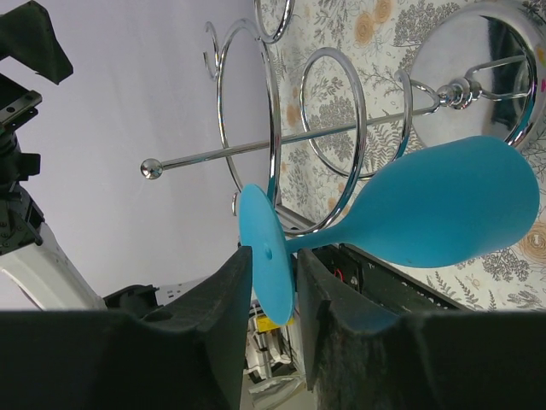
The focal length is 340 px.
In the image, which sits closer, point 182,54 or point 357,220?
point 357,220

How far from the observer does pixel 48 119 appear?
2.284 feet

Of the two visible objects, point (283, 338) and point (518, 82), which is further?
point (283, 338)

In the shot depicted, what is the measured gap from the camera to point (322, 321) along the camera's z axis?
65 millimetres

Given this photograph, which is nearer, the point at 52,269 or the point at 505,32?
the point at 505,32

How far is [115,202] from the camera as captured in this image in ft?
2.573

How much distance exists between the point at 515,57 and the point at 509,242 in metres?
0.160

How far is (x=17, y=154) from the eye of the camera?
36.2 cm

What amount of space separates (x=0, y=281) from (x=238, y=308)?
914 millimetres

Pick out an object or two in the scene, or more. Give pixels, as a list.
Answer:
- blue wine glass [448,209]

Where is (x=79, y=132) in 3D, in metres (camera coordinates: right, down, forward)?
(-0.429, -0.166, 0.724)

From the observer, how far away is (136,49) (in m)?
0.728

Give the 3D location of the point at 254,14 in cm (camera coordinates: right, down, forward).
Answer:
(-5.0, -45.1, 77.1)

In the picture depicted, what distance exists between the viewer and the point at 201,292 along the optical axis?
0.092 metres

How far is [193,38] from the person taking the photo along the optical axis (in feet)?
2.507

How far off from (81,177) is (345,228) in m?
0.737

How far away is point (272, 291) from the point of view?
175 mm

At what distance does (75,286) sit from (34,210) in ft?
0.362
